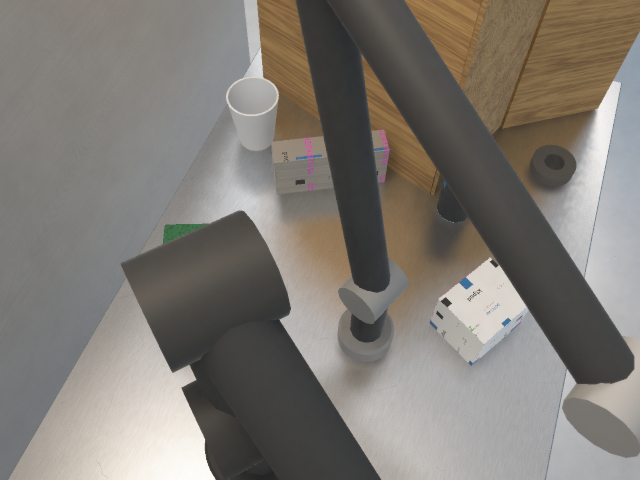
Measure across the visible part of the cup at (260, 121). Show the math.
Actual size: about 11.3 cm
Edge pixels: (246, 77), (268, 145)
Apparent size = sqrt((268 - 246)^2 + (145 - 77)^2) = 71 px
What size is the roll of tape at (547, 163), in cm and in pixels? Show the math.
Actual size: about 6.7 cm
Edge pixels: (533, 156), (572, 175)
Apparent size = sqrt((572 - 533)^2 + (175 - 156)^2) = 43 px
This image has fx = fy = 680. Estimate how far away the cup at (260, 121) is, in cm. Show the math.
Distance = focal length * actual size / apparent size = 680 * 11.3 / 71 = 108.2 cm
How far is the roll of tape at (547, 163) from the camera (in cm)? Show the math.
Distance = focal length * actual size / apparent size = 680 * 6.7 / 43 = 106.0 cm
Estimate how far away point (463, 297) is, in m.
0.892
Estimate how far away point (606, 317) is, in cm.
47.1
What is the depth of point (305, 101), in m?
1.140
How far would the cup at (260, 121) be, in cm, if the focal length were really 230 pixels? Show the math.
Distance = focal length * actual size / apparent size = 230 * 11.3 / 71 = 36.6 cm
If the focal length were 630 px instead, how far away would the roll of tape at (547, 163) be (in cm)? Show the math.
Distance = focal length * actual size / apparent size = 630 * 6.7 / 43 = 98.2 cm
